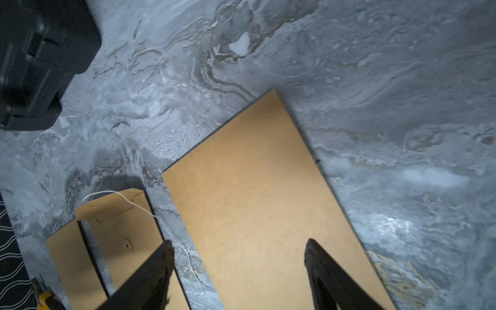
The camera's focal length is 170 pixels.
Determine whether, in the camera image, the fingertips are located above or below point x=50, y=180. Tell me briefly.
The fingertips appear below point x=50, y=180 in the camera image.
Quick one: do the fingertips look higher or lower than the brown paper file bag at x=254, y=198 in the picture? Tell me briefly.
The fingertips are lower in the picture.
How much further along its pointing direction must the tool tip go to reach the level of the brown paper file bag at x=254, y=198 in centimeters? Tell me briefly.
8 cm ahead.
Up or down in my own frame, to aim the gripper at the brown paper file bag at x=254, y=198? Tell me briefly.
It's down in the gripper's frame.
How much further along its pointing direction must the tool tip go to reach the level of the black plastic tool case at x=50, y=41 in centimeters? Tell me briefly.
18 cm ahead.
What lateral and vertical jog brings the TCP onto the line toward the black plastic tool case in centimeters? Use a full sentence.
Move 23 cm left and 11 cm up to align with the black plastic tool case.
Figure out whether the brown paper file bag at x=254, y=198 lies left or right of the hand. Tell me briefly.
Confirmed: right.
